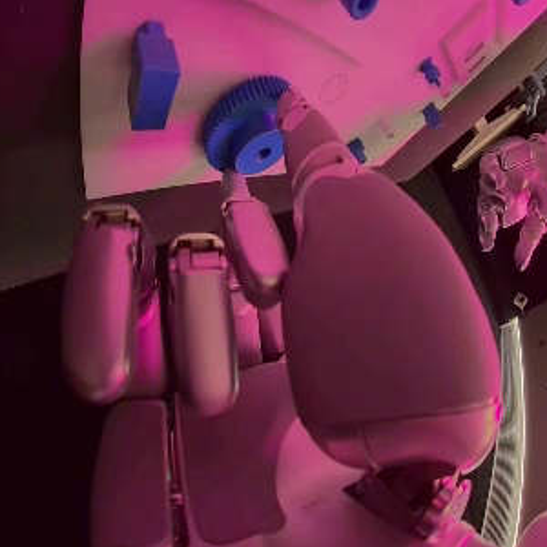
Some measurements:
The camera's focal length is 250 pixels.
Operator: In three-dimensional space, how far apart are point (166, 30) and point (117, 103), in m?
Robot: 0.034 metres
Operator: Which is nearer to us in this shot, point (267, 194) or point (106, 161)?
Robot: point (106, 161)
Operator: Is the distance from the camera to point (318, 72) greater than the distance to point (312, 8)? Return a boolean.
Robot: true
